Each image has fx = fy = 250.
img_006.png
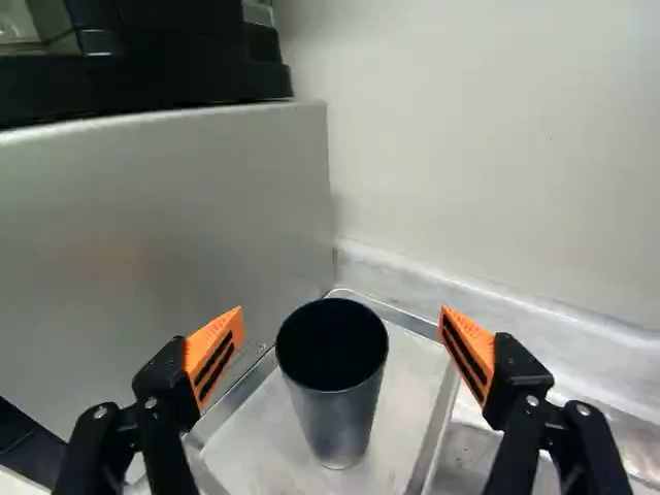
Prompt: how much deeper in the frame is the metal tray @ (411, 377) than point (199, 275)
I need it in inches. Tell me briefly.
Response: My estimate is 4.8 inches.

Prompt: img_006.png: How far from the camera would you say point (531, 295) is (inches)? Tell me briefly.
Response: 13.1 inches, roughly.

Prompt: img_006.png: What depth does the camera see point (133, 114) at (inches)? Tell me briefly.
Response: Estimated at 6.9 inches.

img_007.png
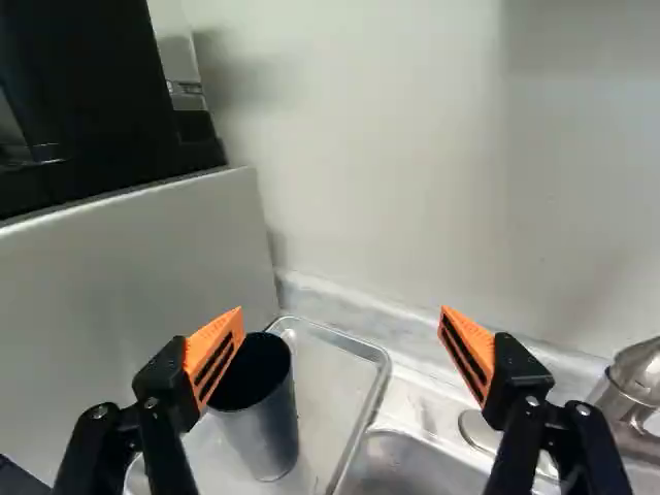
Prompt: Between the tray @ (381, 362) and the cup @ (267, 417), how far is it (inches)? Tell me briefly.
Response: Close to 9.4 inches.

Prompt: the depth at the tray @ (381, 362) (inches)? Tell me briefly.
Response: Around 16.5 inches.

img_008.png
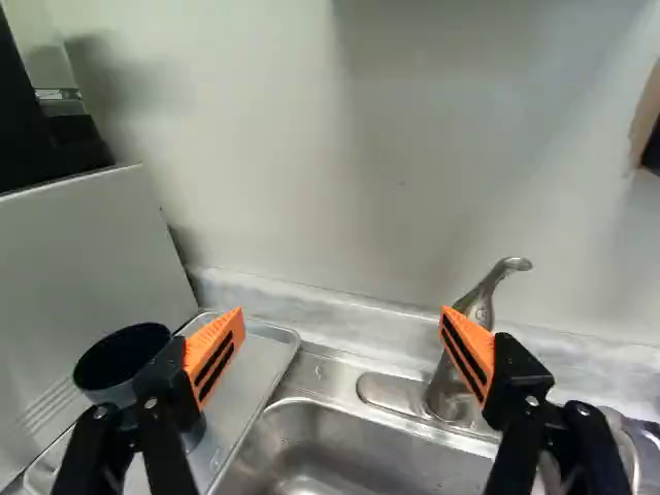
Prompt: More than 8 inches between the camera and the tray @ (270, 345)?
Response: Yep.

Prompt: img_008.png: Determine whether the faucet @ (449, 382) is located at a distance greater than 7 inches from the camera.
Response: Yep.

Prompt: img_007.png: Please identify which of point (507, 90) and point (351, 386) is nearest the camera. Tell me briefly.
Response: Point (507, 90) is nearer the lens.

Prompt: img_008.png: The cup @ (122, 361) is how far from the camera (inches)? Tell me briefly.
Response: 11.4 inches or so.

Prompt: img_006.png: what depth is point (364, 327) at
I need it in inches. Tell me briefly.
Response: Estimated at 8.7 inches.

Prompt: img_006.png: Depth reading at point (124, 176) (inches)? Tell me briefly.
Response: The depth is 6.2 inches.

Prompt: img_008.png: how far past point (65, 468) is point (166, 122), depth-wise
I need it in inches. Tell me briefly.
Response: By about 12.5 inches.

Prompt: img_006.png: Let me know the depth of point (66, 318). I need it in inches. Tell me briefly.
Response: Around 6.0 inches.

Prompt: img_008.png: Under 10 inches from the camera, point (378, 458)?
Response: Nope.

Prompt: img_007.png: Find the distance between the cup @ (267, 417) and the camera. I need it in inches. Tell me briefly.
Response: Roughly 9.1 inches.

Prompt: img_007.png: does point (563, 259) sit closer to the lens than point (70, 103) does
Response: Nope.

